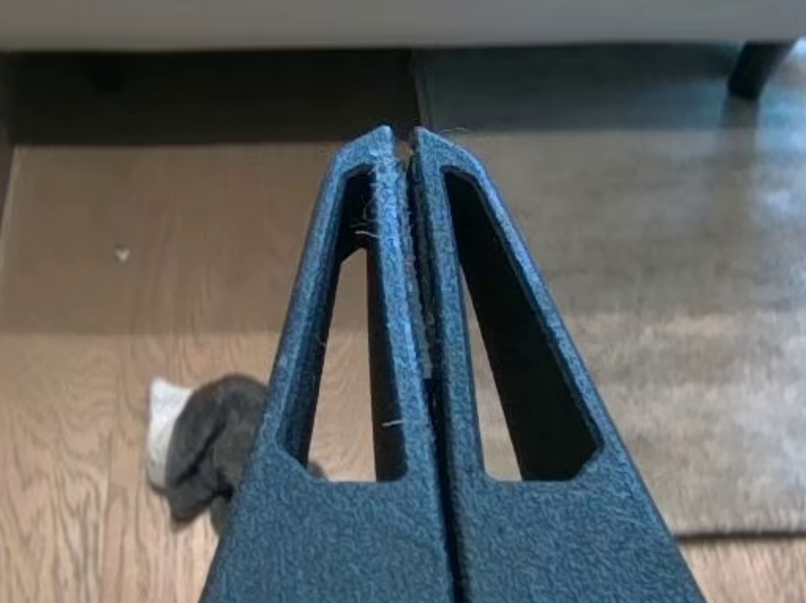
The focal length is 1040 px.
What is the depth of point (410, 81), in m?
1.054
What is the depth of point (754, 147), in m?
1.007
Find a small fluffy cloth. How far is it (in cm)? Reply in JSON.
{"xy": [204, 420], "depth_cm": 76.6}
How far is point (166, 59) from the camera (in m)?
1.068
